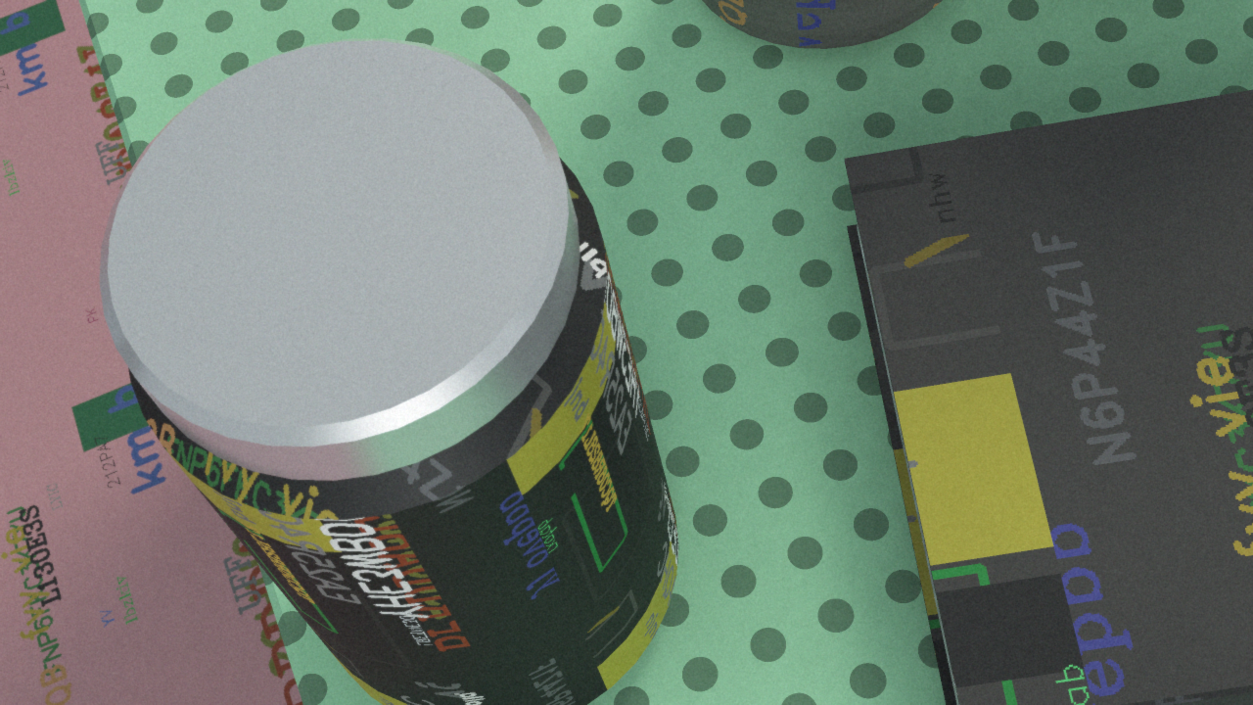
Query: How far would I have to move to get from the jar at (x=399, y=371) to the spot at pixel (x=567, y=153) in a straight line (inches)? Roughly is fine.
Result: 7 inches
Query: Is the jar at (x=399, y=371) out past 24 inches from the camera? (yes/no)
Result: No
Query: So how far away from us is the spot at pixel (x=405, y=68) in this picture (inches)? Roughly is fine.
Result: 11 inches
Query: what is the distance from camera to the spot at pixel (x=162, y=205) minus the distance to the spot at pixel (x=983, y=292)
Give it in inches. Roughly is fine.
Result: -4 inches
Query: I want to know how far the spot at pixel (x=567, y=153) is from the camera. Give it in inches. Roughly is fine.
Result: 17 inches
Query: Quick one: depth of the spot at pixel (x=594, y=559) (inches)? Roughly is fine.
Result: 12 inches
